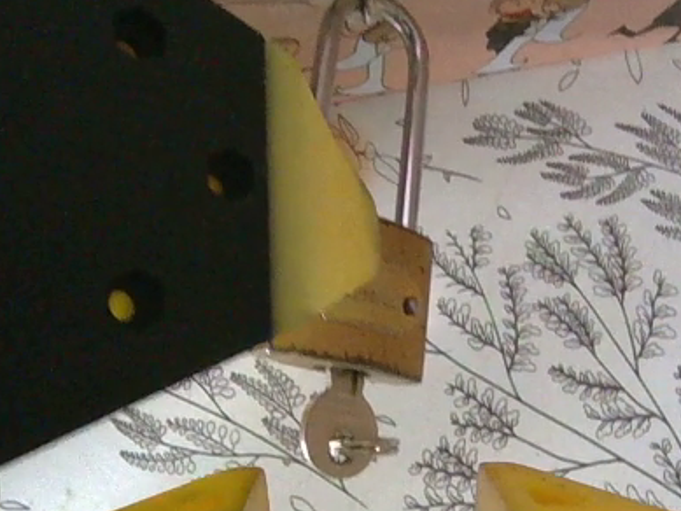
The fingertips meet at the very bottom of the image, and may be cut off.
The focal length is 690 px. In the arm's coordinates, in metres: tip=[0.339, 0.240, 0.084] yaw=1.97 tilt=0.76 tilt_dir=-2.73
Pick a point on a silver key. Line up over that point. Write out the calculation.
Silver key: at (344, 427)
Where the gripper would land: (374, 487)
Offset right in the image ≈ -0.005 m
Offset up in the image ≈ 0.011 m
Image right, in the arm's axes = (cos(yaw), sin(yaw)) = (cos(1.97), sin(1.97)) = (-0.389, 0.921)
Image up, in the arm's axes = (-sin(yaw), cos(yaw)) = (-0.921, -0.389)
Move = offset right × image right + offset up × image up = -0.005 × (-0.389, 0.921) + 0.011 × (-0.921, -0.389) = (-0.008, -0.009) m
New position = tip + move = (0.339, 0.240) + (-0.008, -0.009) = (0.331, 0.231) m
Distance to move = √((-0.008)² + (-0.009)²) = 0.012 m
Lined up already (within 0.02 m)? 0.012 < 0.02, so yes
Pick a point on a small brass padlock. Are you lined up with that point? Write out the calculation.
Small brass padlock: at (373, 310)
Where the gripper would land: (374, 487)
Offset right in the image ≈ 0.000 m
Offset up in the image ≈ 0.029 m
Image right, in the arm's axes = (cos(yaw), sin(yaw)) = (cos(1.97), sin(1.97)) = (-0.389, 0.921)
Image up, in the arm's axes = (-sin(yaw), cos(yaw)) = (-0.921, -0.389)
Move = offset right × image right + offset up × image up = 0.000 × (-0.389, 0.921) + 0.029 × (-0.921, -0.389) = (-0.027, -0.011) m
New position = tip + move = (0.339, 0.240) + (-0.027, -0.011) = (0.312, 0.229) m
Distance to move = √((-0.027)² + (-0.011)²) = 0.029 m
Lined up (within 0.02 m)? 0.029 ≥ 0.02, so no
